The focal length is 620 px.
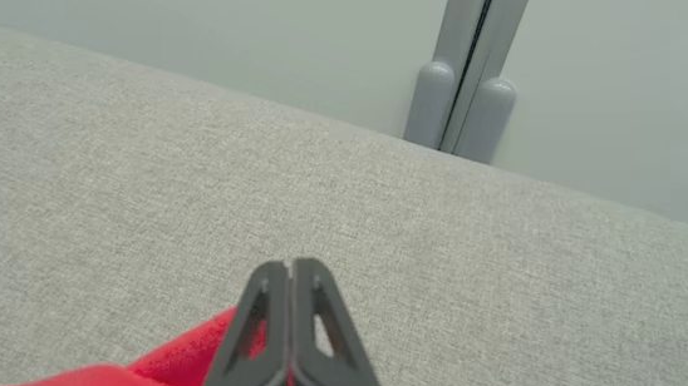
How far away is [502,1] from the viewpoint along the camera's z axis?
640 mm

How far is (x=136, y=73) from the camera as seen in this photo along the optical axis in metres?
0.414

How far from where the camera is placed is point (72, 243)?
27.4 centimetres

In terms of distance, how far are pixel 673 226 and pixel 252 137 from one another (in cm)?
24.6

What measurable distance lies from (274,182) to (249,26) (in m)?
0.449

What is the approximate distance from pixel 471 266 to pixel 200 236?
131 mm

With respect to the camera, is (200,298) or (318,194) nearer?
(200,298)

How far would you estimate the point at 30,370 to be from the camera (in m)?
0.224

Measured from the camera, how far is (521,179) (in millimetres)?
401

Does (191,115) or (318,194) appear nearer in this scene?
(318,194)

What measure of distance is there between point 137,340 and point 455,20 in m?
0.523

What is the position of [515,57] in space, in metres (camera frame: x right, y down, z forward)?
(0.173, -0.138, 0.667)

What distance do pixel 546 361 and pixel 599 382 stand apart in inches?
0.87

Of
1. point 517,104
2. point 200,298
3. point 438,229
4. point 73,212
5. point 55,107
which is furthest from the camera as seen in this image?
point 517,104

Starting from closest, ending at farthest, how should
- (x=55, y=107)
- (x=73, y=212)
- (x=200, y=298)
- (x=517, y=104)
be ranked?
1. (x=200, y=298)
2. (x=73, y=212)
3. (x=55, y=107)
4. (x=517, y=104)

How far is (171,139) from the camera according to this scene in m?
0.347

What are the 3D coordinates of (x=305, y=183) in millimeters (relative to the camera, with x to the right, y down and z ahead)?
(-21, -5, 337)

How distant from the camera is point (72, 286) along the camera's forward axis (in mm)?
256

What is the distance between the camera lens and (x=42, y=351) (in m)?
0.230

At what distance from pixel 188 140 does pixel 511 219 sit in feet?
0.601

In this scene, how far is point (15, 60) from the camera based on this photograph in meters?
0.393

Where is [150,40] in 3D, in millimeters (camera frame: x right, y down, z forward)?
(-248, -197, 786)
